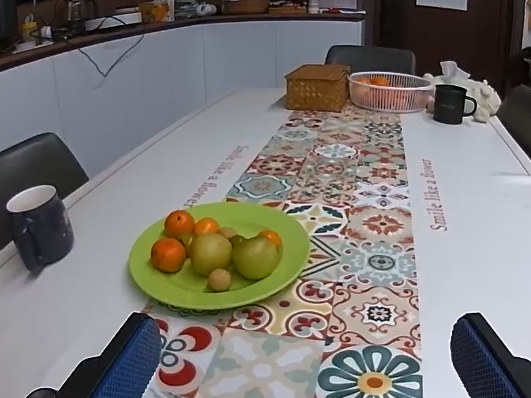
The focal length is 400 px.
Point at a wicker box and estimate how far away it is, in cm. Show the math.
Location: (312, 85)
Endpoints: (286, 88), (347, 88)
Size in the image = 347 - 286 = 61 px
Actual size ≈ 17.1 cm
Distance from the camera = focal length * actual size / size in the image = 400 * 17.1 / 61 = 112.1 cm
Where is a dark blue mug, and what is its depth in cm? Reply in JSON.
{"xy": [43, 234], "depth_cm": 43.7}
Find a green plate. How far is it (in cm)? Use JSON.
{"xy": [183, 289], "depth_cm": 41.8}
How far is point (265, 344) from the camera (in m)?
0.363
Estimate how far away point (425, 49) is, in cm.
236.8
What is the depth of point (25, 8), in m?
1.231
